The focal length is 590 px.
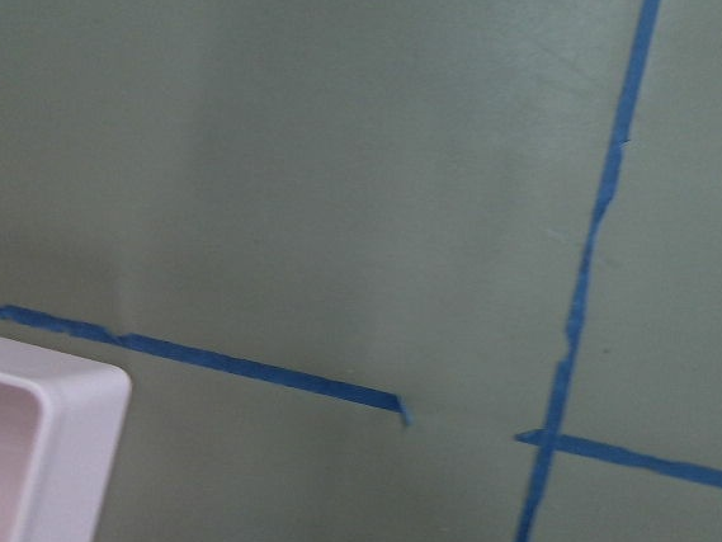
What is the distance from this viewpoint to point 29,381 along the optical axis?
254 millimetres

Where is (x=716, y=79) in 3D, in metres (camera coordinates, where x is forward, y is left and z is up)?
(0.343, -0.210, 0.113)

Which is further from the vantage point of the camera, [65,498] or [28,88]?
[28,88]

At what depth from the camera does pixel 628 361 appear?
341 millimetres

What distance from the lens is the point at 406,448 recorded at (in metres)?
0.347

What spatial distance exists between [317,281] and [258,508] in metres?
0.140

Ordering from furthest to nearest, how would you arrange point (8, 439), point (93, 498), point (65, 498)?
point (8, 439), point (93, 498), point (65, 498)

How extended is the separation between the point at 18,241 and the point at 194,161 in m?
0.120

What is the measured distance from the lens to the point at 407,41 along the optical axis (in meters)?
0.353

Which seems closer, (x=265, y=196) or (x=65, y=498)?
(x=65, y=498)

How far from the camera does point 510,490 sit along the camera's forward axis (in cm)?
34.3

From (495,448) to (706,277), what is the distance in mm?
159

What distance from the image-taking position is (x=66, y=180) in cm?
36.3

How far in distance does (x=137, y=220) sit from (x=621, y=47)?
1.012 feet

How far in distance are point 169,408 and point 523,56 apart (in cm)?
29.9

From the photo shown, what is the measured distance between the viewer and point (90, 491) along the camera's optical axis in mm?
329

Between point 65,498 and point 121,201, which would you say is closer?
point 65,498

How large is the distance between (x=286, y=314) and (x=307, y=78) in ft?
0.471

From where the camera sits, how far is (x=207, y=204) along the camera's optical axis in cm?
35.8

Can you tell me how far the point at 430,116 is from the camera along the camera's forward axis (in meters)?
0.351

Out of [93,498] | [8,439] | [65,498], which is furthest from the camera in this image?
[8,439]

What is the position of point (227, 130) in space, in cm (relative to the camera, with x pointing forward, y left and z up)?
(35.8, 8.1, 8.6)

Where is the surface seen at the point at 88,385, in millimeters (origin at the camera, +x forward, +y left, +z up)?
(295, 136, -57)
